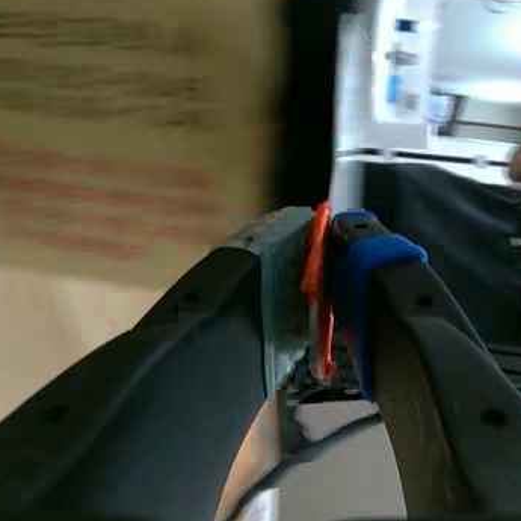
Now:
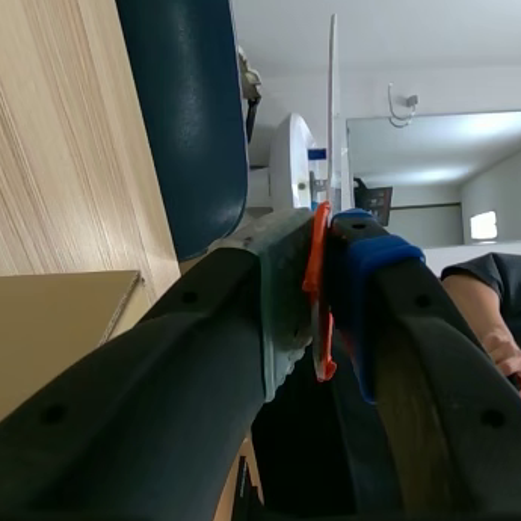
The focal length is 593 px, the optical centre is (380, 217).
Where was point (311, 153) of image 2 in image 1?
[400, 23]
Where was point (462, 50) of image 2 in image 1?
out of view
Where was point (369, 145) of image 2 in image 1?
[459, 30]
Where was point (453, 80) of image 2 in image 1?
out of view
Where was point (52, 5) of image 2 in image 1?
out of view
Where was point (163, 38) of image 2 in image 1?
out of view
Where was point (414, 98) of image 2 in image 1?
out of view
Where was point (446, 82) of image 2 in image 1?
out of view
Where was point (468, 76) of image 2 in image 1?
out of view
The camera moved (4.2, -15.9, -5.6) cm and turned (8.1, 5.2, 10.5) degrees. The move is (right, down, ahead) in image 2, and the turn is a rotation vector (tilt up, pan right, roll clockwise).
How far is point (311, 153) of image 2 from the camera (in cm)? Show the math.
Match in image 1: (400, 23)
Lens distortion: small
Corrected for the turn = (400, 23) rotated by (-8.1, -5.2, -10.5) degrees = (320, 116)
Shift in y = 116 - 153 = -37 px
Pixels from centre = 116 - 217 = -101 px
Depth = (focal length × move down - pixels from centre × move ahead) / shift = (593 × (-15.9) - (-101) × (-5.6)) / (-37) = (-9428.7 - 565.6) / (-37) = -9994.3 / (-37) = 270.1 cm
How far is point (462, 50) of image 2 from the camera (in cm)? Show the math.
Match in image 1: out of view, so can't triangulate
Depth ≈ 256.8 cm
